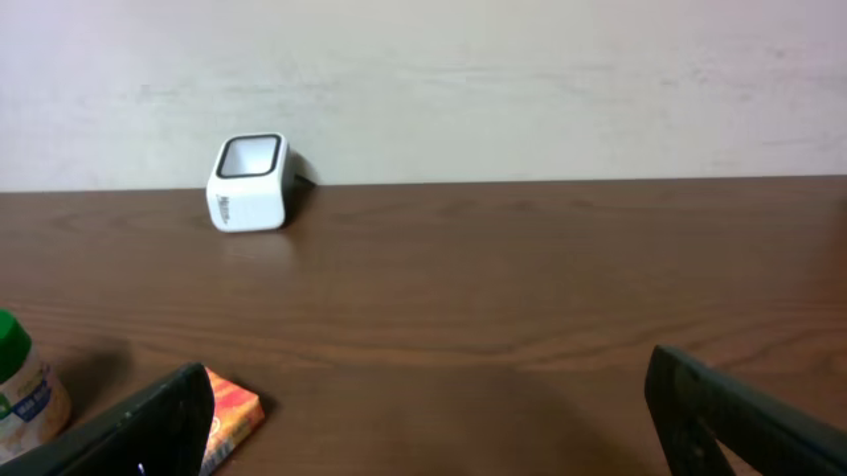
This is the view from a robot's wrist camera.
> Tapping the white barcode scanner on its right edge sends it which way, toward the centre or away from the centre of the image?
away from the centre
> Relative to the white barcode scanner, is a leftward gripper move in the camera view a move toward or away from it?
toward
